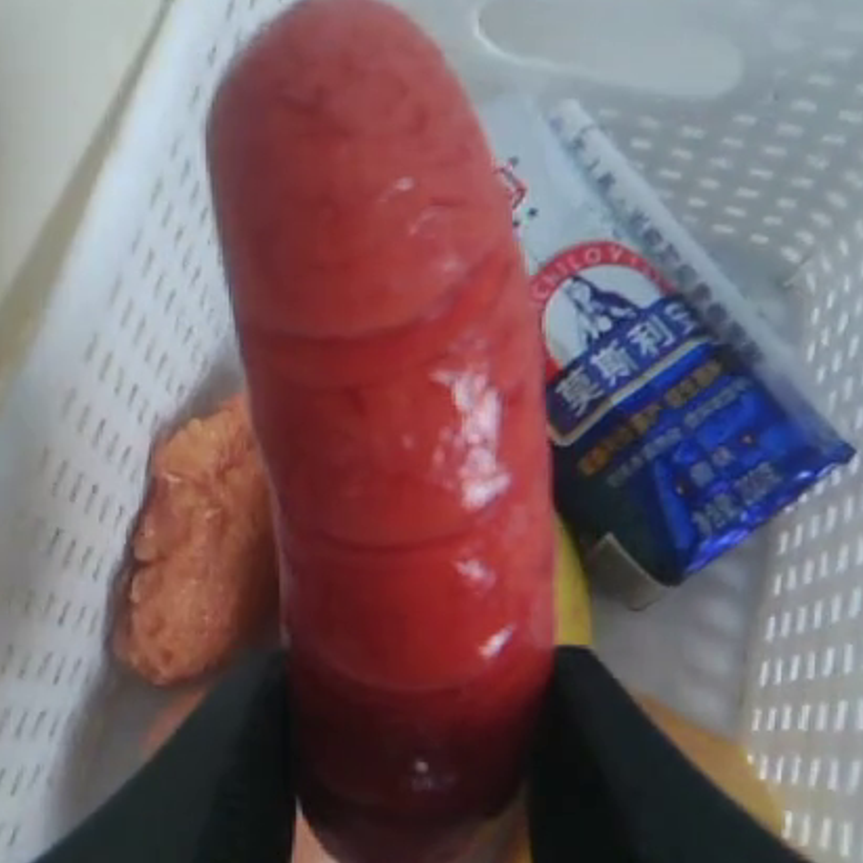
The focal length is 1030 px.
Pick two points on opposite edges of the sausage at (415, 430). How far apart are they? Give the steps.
Physical size ≈ 2.6 cm
Opposite edges: (264, 452), (545, 412)
Size in the image = sqrt((545 - 264)^2 + (452 - 412)^2) = 284 px
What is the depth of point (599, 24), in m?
0.205
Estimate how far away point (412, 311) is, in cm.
8.2
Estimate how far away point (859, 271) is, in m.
0.221
